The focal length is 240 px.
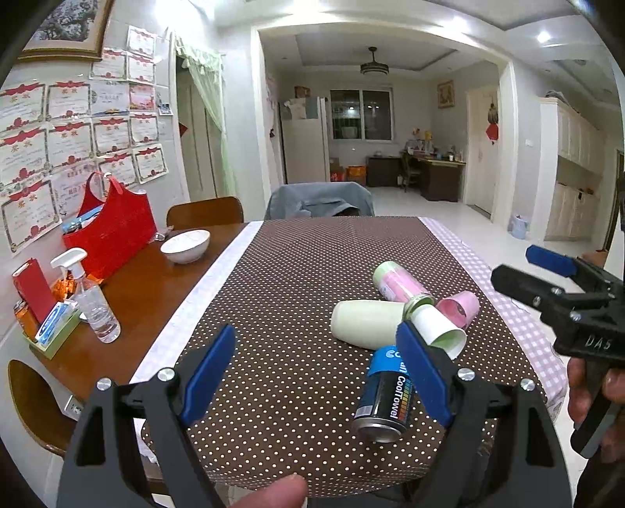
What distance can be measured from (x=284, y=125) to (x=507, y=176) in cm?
342.5

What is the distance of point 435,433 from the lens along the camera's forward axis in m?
0.21

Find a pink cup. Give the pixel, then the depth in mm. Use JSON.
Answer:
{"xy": [459, 309], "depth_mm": 335}

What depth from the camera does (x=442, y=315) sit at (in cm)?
32.6

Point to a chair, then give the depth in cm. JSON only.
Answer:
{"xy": [318, 199], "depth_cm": 112.1}

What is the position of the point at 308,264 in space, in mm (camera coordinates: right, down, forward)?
(-19, 9, 602)

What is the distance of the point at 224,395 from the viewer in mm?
287

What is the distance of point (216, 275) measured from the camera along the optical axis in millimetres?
583

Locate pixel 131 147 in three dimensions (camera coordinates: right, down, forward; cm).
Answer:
(-95.9, -59.3, 86.6)

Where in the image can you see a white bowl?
(186, 244)

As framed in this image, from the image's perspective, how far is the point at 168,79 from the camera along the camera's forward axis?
40.26 inches

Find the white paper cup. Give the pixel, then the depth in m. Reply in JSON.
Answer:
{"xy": [440, 326], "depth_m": 0.297}

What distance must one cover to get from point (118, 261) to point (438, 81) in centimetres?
542.6

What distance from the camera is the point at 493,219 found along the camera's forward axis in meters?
2.75

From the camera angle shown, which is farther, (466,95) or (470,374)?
(466,95)

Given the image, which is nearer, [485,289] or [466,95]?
[485,289]

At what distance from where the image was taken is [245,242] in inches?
29.75

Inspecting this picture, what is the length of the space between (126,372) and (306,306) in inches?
15.02

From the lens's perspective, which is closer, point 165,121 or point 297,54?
point 165,121

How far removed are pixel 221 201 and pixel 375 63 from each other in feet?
11.36

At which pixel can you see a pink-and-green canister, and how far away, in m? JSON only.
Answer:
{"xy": [399, 283], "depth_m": 0.401}

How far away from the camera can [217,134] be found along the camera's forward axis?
80.21 inches

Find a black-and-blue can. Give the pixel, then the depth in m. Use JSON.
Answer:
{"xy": [385, 395], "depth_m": 0.218}
